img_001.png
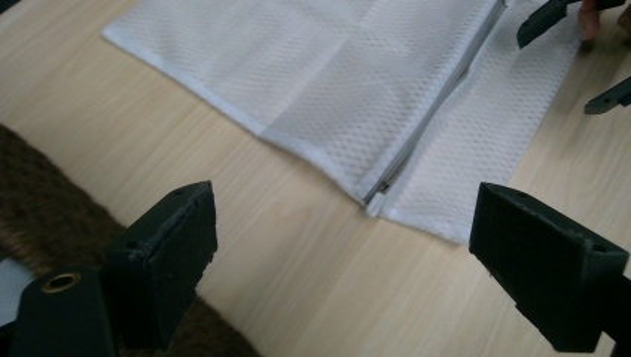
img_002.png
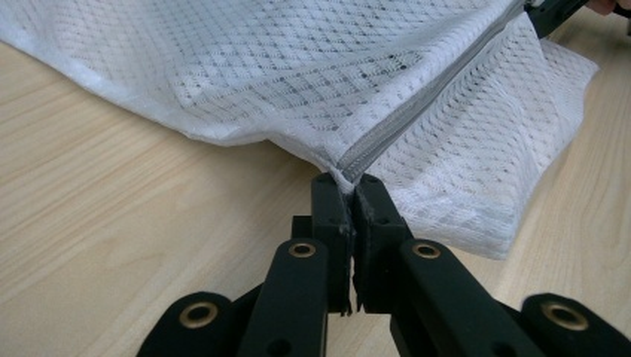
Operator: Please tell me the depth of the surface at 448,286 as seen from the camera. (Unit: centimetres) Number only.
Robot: 6.1
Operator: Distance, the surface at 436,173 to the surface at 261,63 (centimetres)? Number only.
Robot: 10.6
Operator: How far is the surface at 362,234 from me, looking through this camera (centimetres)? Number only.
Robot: 8.3
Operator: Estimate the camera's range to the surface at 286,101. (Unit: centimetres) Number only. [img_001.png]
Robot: 28.0
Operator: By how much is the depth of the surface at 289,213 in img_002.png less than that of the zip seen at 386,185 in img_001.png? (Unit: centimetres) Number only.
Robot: 9.5
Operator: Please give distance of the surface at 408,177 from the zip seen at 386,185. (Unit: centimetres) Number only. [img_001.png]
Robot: 1.9
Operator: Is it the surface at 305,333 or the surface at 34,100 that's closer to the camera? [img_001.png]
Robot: surface at 305,333
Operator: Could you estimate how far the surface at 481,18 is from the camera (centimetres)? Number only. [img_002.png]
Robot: 17.8
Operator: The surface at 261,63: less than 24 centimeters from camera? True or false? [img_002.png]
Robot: true
